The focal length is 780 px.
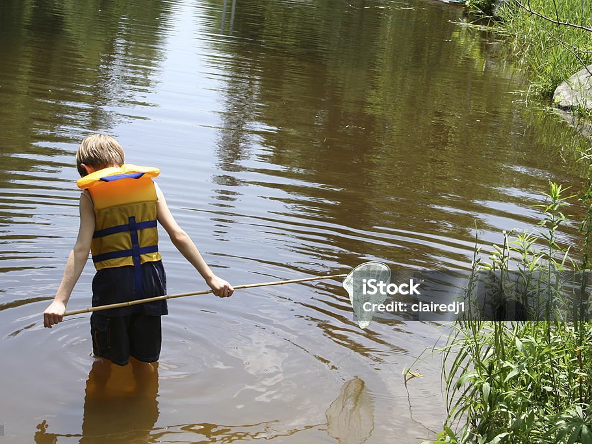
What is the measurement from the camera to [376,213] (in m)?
8.62

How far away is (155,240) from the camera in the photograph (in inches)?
187

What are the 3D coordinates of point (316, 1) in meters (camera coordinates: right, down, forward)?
(0.93, -10.19, 36.01)

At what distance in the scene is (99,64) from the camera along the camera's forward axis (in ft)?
52.1

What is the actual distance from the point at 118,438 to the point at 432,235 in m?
4.45

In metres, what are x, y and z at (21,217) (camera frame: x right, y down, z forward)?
(-2.66, -0.04, 7.51)

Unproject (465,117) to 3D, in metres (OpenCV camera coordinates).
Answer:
(3.08, -1.89, 14.19)

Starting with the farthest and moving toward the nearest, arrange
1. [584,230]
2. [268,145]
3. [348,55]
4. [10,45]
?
[348,55], [10,45], [268,145], [584,230]

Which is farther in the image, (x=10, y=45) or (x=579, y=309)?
(x=10, y=45)

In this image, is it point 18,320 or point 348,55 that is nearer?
point 18,320

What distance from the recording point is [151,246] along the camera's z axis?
472cm

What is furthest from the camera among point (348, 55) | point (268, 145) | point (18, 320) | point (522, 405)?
point (348, 55)

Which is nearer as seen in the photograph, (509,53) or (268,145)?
(268,145)

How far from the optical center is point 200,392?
16.3 feet

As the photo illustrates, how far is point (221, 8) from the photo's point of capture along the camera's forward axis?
28.4m

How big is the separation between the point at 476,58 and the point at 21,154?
15.6 metres

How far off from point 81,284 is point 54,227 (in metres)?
1.33

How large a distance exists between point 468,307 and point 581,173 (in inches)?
287

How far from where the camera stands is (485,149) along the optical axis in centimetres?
1202

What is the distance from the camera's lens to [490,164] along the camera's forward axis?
11.2 metres

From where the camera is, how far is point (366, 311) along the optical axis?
231 inches

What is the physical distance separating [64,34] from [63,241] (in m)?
13.5

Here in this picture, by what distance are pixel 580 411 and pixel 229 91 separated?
1151cm
